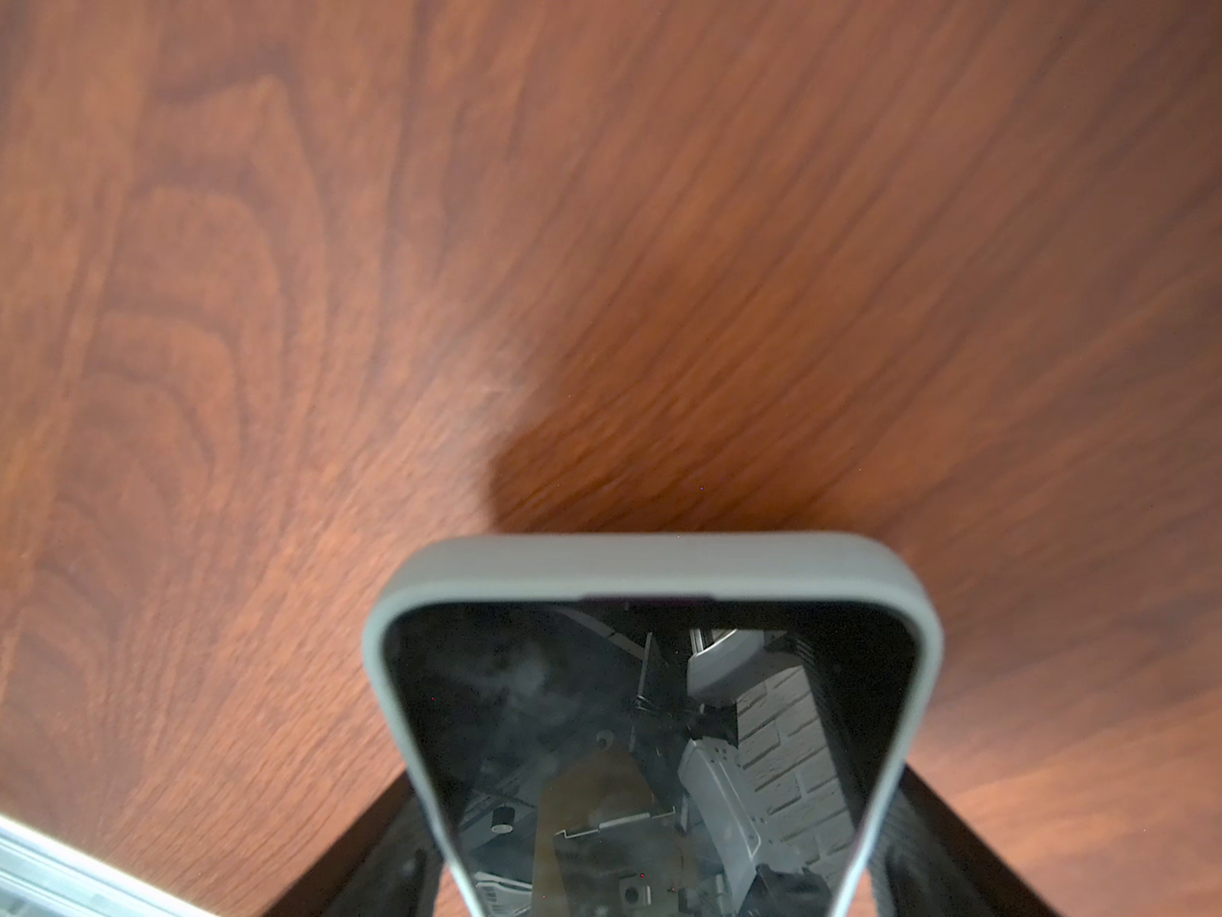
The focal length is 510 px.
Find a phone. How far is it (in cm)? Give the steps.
Location: (653, 704)
Endpoints: (390, 724), (917, 724)
Span in pixels = 917 − 390 = 527 px
True span ≈ 7.6 cm
Depth = focal length × true span ÷ span in pixels = 510 × 7.6 ÷ 527 = 7.4 cm
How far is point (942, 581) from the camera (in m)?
0.08
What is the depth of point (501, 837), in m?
0.09
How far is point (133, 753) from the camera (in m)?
0.14
